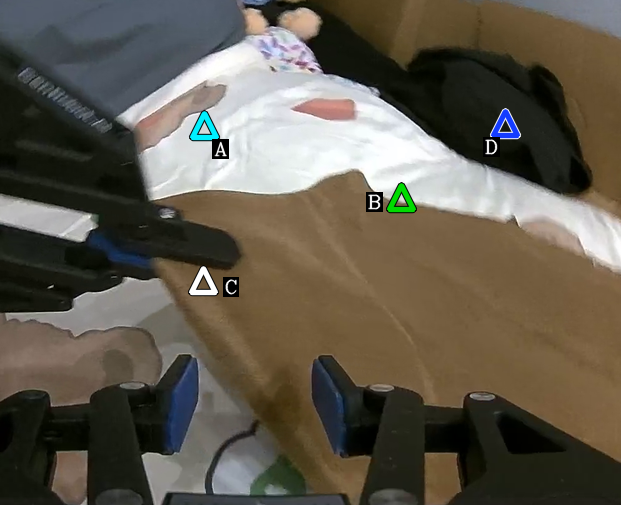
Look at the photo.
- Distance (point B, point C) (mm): 348
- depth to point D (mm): 515
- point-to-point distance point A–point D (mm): 368
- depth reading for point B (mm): 489
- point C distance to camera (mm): 179
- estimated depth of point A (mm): 538
